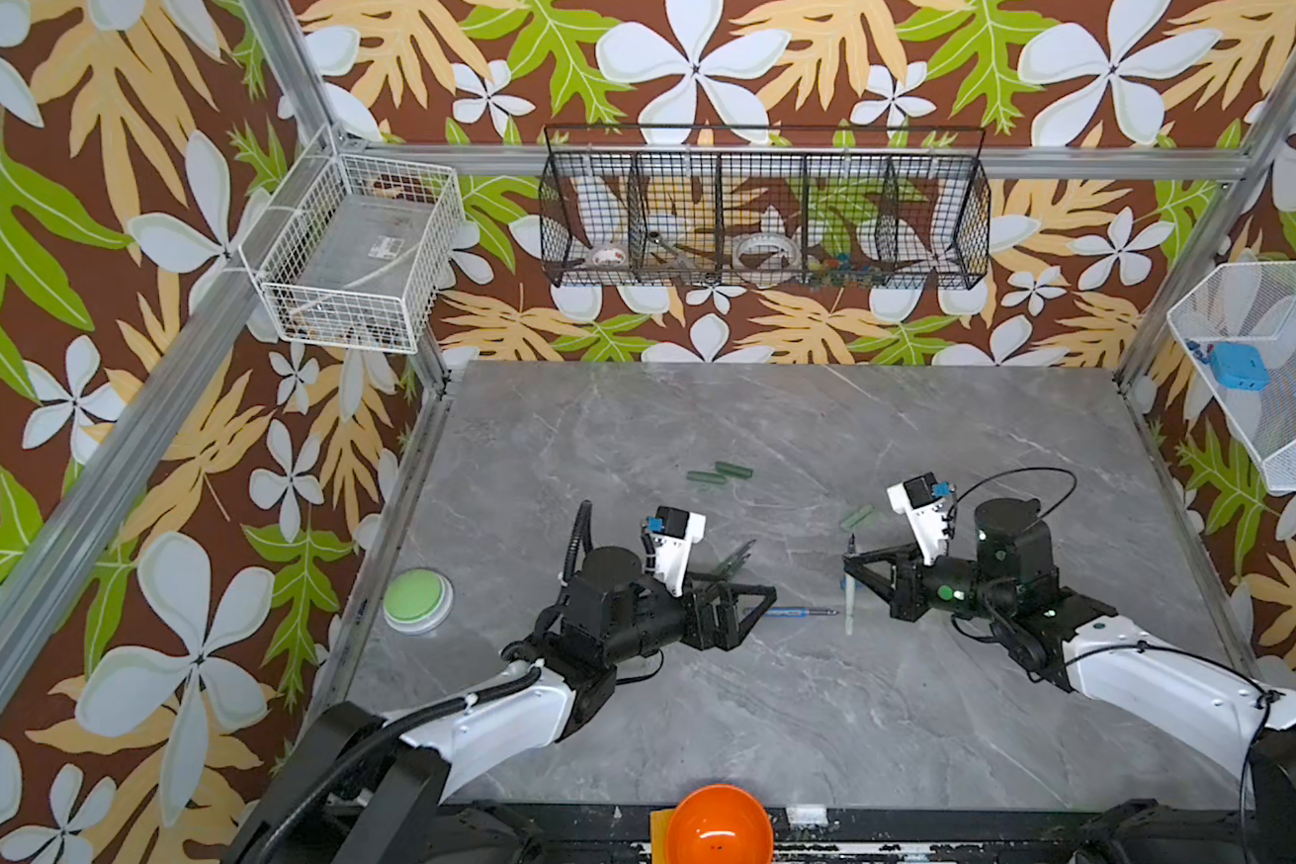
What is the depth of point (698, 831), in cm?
76.6
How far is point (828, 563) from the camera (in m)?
1.006
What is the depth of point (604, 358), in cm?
125.0
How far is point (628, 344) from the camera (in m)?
1.224
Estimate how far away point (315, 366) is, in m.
0.927
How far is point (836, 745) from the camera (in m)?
0.853
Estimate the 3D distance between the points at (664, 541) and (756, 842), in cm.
32.9
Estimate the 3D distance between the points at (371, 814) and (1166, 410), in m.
1.200
